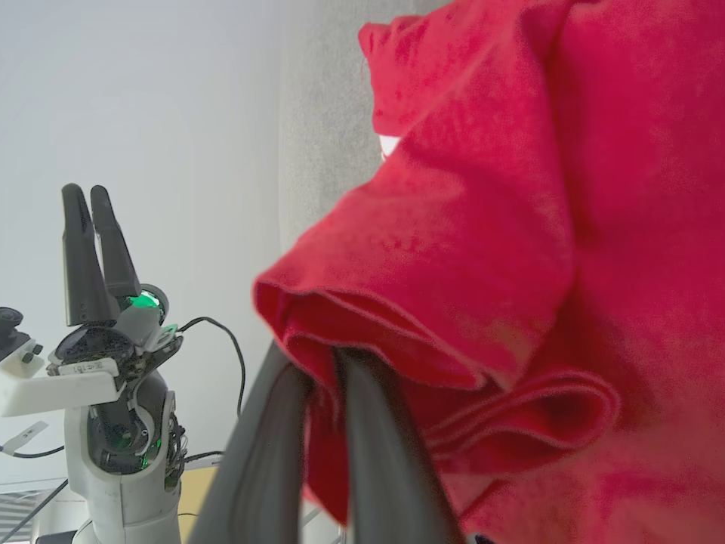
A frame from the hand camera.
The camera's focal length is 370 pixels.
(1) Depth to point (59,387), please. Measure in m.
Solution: That's 0.192 m.
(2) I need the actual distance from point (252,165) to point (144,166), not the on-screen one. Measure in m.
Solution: About 0.198 m, straight-line.
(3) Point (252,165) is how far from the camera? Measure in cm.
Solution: Estimated at 67.4 cm.
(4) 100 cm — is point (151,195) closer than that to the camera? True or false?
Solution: True.
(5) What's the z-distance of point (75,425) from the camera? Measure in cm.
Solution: Depth: 21.2 cm.
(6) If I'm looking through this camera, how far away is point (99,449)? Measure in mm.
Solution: Its depth is about 216 mm.
